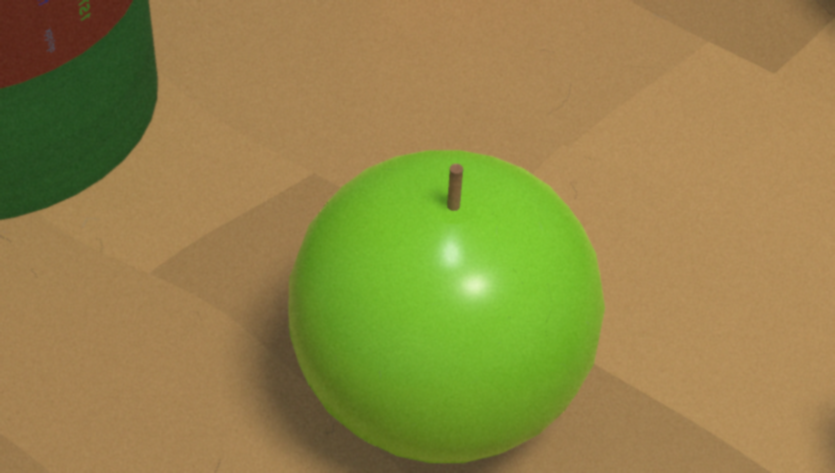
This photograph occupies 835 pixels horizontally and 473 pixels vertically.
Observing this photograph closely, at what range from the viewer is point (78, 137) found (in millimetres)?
361

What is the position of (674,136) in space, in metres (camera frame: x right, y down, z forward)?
(0.064, -0.025, 0.393)

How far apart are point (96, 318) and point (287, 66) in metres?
0.09

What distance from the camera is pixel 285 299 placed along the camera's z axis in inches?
13.92

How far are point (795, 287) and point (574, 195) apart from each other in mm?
56

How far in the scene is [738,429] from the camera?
1.097ft

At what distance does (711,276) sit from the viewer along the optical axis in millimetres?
363

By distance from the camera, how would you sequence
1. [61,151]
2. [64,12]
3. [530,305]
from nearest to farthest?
1. [530,305]
2. [64,12]
3. [61,151]

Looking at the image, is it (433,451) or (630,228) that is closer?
(433,451)

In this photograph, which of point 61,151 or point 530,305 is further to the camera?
point 61,151

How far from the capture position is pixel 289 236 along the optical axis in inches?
14.41

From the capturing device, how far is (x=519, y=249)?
0.956 ft

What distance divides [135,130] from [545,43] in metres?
0.11

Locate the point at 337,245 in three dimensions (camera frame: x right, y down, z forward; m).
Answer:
(-0.015, 0.002, 0.296)

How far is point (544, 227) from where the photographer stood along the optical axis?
297 millimetres

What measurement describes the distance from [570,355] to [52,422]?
4.39 inches

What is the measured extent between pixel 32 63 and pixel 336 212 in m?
0.08

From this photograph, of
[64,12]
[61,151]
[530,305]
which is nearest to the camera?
[530,305]

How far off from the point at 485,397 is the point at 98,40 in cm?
12.6

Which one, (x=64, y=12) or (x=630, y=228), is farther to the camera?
(x=630, y=228)

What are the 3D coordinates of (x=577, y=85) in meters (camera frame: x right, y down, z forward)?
(0.041, -0.039, 0.404)

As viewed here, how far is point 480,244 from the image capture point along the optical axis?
11.41 inches

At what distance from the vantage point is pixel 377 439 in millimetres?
303
